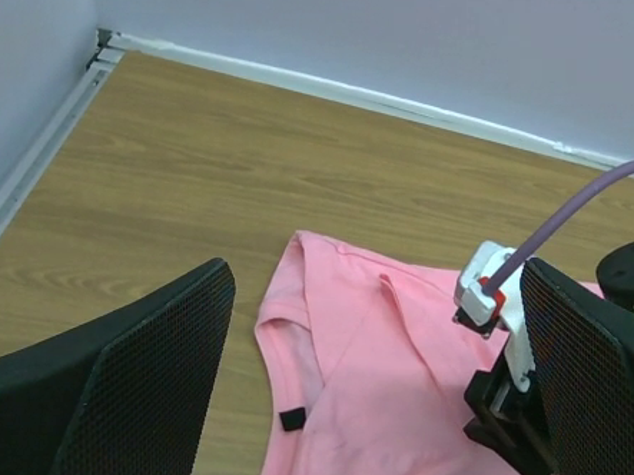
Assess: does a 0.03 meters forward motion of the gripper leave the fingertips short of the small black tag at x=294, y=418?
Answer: Yes.
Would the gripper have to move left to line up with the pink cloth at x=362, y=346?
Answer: Yes.
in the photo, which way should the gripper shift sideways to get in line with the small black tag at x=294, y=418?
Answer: Left.
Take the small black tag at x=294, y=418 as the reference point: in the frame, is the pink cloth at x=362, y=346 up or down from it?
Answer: Up.
